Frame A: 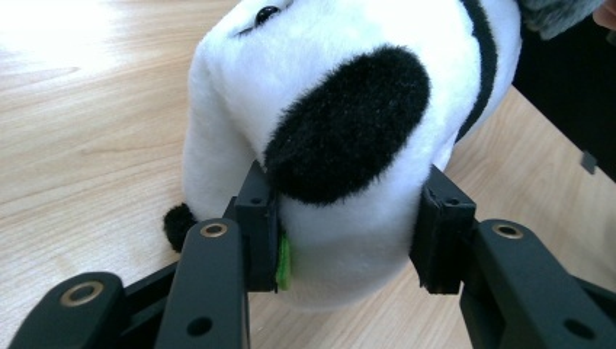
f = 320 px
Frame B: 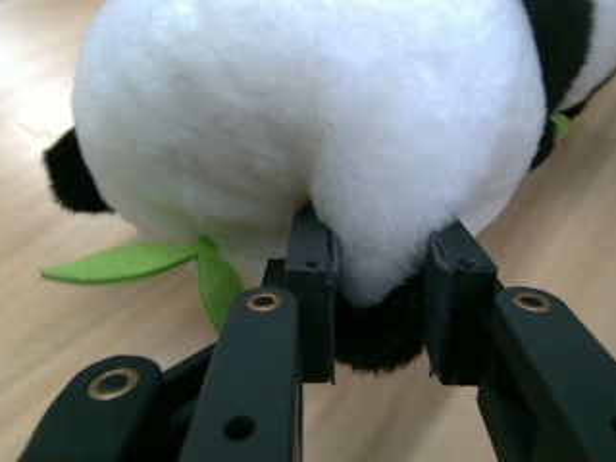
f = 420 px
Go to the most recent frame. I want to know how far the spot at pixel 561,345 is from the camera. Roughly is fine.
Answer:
6 cm
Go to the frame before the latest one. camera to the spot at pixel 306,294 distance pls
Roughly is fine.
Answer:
10 cm
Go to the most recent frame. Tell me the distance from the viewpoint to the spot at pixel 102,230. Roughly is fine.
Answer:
18 cm
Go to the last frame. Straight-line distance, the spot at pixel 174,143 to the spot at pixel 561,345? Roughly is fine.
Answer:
9 cm
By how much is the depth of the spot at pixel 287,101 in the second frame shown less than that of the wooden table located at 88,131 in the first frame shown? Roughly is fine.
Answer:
8 cm
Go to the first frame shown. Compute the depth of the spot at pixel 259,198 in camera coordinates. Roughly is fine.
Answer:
8 cm
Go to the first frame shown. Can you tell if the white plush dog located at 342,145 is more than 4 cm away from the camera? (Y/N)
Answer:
Y
